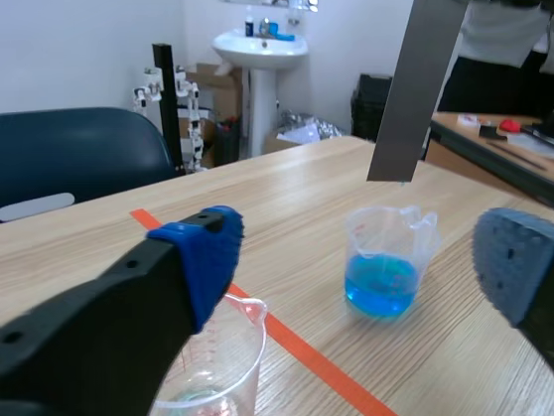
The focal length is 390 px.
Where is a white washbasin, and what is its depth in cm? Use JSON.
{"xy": [256, 54], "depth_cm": 223.5}
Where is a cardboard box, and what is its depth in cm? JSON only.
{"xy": [225, 88], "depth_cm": 251.1}
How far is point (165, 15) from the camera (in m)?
2.313
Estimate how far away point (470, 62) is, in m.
1.234
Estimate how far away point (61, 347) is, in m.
0.062
